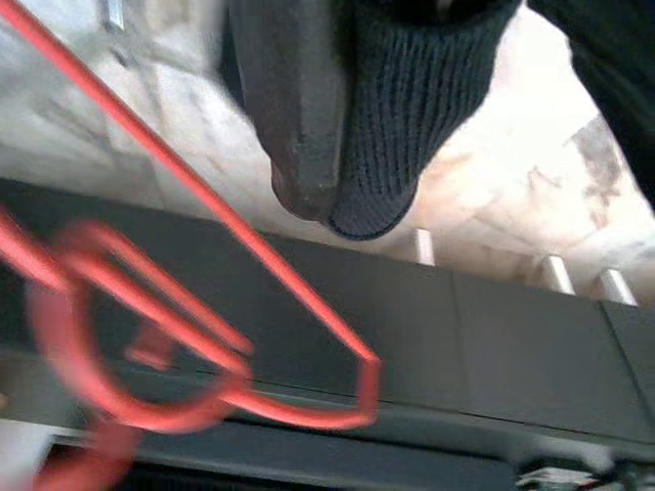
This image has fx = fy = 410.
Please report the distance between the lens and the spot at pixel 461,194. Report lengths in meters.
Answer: Estimated at 0.994 meters.
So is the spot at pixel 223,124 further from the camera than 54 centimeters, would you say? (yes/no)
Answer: yes
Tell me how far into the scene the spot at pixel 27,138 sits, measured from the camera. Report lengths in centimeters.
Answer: I'd say 91.8 centimeters.
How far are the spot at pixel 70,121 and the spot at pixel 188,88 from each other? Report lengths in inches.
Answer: roughly 11.5 inches
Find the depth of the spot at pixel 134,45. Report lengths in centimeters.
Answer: Close to 77.1 centimeters.
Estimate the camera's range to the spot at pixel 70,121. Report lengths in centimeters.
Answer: Close to 88.5 centimeters.
